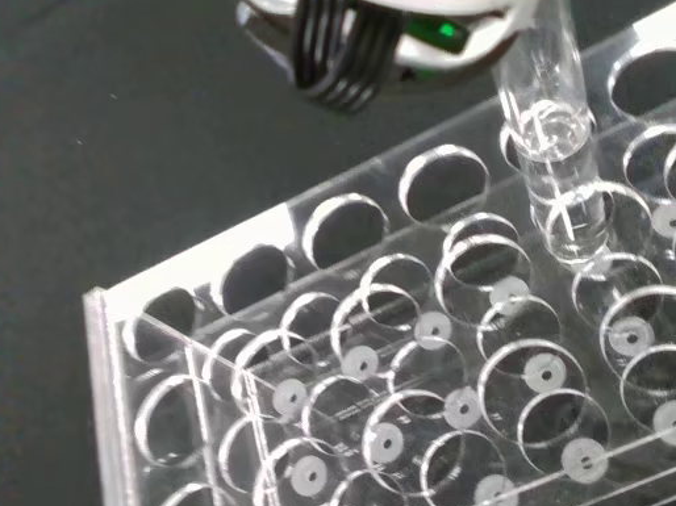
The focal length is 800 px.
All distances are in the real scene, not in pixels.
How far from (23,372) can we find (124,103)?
113 mm

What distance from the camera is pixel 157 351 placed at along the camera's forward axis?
0.199m

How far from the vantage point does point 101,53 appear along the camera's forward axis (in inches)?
13.69

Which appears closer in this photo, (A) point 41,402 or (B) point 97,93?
(A) point 41,402

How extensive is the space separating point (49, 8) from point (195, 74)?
10.2 centimetres

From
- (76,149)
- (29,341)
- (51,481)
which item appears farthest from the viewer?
(76,149)

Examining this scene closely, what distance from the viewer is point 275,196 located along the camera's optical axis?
27.9 cm

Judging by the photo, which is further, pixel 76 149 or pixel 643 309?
pixel 76 149

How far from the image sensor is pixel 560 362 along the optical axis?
0.211 m

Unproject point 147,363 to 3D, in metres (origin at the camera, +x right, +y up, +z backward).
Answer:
(-0.045, -0.026, -0.192)

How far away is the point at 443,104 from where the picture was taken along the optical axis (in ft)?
0.871

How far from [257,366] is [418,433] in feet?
0.185

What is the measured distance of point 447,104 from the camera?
26.5cm

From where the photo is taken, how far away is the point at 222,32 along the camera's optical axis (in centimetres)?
32.3

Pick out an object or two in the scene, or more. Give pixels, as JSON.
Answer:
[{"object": "rack", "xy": [374, 394]}, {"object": "clear test tube", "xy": [550, 132]}]

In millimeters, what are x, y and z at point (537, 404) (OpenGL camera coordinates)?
(52, -40, -210)

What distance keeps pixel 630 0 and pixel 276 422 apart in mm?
172

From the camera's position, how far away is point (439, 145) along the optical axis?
0.175m
